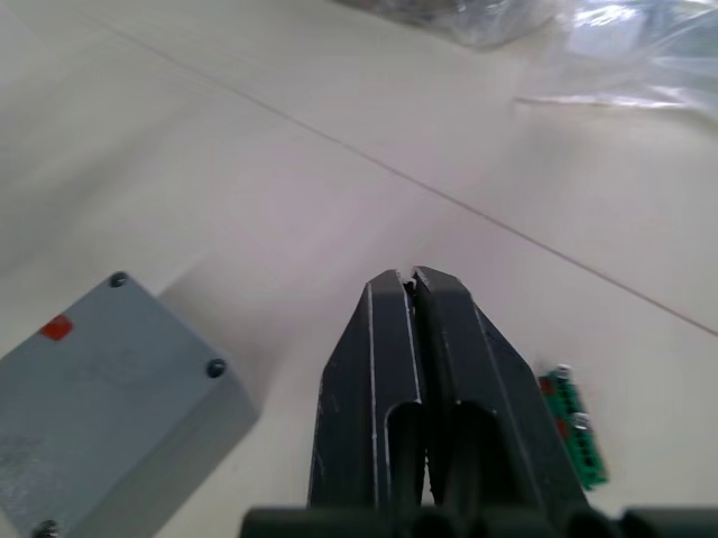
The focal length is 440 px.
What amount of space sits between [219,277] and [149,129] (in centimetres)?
15.8

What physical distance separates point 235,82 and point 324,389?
34.5cm

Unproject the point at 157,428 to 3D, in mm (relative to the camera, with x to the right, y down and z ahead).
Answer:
(-66, 54, 142)

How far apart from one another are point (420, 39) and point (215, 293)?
28.4cm

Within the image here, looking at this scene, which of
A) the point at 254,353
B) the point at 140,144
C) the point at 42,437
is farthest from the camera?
the point at 140,144

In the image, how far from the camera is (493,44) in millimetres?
365

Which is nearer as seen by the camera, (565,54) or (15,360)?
(15,360)

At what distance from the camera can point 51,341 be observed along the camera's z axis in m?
0.163

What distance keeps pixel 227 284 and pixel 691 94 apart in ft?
1.119

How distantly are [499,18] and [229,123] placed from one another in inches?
9.88

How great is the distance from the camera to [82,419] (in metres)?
0.146

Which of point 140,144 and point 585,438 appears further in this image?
point 140,144

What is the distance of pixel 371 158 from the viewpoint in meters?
0.295

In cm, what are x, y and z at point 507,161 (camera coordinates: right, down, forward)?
(9.7, -6.7, 28.7)

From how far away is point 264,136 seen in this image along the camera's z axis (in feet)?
1.030

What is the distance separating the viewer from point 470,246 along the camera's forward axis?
248mm

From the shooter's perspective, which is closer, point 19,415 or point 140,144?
point 19,415

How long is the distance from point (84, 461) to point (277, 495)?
0.241 ft

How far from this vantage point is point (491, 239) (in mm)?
250

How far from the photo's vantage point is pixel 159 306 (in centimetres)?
16.8

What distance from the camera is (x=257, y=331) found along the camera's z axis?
220 millimetres

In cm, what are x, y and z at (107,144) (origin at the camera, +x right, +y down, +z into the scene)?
(-18.5, -8.8, 31.9)

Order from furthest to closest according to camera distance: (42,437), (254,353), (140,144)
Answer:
1. (140,144)
2. (254,353)
3. (42,437)
